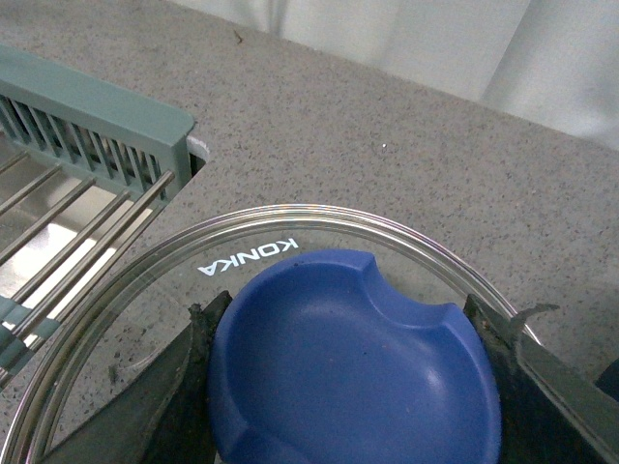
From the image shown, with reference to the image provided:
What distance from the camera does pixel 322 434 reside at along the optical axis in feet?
0.252

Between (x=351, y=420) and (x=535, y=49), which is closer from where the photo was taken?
(x=351, y=420)

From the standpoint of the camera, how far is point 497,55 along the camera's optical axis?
0.321 meters

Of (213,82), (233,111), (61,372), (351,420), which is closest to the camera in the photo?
(351,420)

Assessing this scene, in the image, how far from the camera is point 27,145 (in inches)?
13.36

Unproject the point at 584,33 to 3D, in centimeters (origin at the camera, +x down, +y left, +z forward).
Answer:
(-15.9, -21.3, 29.6)

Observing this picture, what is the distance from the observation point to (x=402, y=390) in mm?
81

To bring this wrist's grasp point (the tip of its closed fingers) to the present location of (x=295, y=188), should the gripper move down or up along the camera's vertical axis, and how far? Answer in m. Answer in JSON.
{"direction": "up", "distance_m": 0.051}

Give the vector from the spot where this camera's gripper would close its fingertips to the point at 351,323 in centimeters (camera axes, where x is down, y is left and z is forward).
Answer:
(0.1, 0.1, -1.4)

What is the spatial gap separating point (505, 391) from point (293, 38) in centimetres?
38.4

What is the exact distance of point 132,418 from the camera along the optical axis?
0.061m

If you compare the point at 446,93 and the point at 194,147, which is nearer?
the point at 194,147

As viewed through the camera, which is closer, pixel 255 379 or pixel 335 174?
pixel 255 379

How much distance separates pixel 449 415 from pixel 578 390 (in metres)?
0.023

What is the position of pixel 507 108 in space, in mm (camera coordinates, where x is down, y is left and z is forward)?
(-120, -182, 353)

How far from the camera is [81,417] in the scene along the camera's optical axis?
15.7 centimetres

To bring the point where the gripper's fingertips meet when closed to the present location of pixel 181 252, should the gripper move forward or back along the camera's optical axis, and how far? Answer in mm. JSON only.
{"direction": "forward", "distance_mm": 43}

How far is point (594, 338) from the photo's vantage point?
21.0 centimetres

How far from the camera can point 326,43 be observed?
37.1 centimetres

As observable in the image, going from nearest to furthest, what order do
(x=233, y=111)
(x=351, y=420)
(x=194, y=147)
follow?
(x=351, y=420), (x=194, y=147), (x=233, y=111)

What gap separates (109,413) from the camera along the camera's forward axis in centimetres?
6.2

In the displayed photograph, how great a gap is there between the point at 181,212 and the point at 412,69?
0.253m

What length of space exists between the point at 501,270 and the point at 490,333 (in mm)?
165

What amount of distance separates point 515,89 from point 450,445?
355 millimetres

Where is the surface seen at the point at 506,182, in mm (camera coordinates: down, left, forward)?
(-42, -147, 286)

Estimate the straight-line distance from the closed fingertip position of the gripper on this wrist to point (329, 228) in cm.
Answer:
5.5

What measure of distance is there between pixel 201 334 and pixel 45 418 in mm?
63
